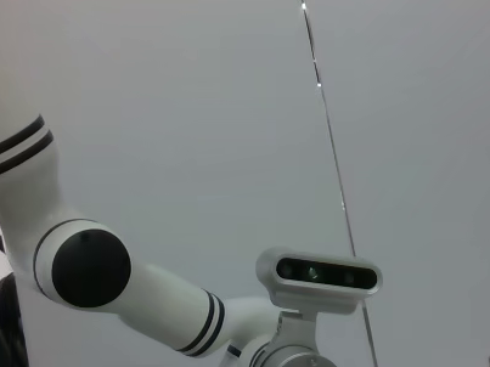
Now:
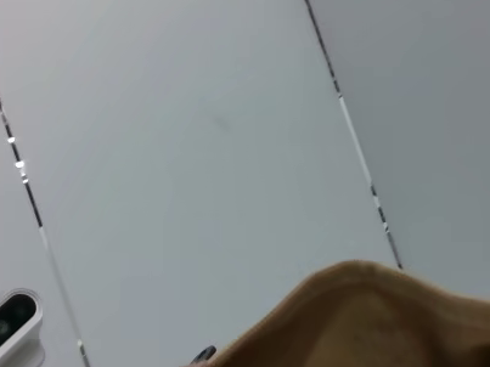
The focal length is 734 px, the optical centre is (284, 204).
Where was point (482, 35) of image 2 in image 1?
out of view
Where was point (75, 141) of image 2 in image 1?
[374, 92]
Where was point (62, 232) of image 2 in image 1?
[353, 176]
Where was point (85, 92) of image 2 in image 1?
[388, 46]
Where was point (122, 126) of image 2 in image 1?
[418, 81]
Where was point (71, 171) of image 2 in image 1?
[367, 120]
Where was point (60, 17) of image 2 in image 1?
out of view
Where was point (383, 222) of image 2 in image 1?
out of view
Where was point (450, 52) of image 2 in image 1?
out of view
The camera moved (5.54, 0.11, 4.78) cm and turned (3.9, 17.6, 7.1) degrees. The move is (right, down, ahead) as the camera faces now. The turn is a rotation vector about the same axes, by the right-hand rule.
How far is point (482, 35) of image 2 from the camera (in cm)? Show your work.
Match in image 1: out of view, so can't triangulate
Depth: about 75.4 cm
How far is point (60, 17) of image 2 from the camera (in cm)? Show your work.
Match in image 1: out of view, so can't triangulate
Depth: about 83.2 cm
